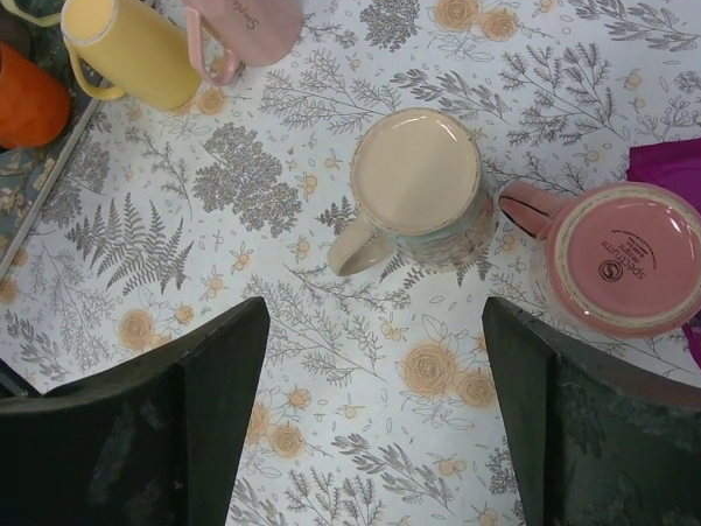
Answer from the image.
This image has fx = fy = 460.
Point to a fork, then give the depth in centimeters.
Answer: fork not visible
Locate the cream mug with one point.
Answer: 416,182
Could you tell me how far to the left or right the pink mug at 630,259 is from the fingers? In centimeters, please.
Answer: right by 13.9cm
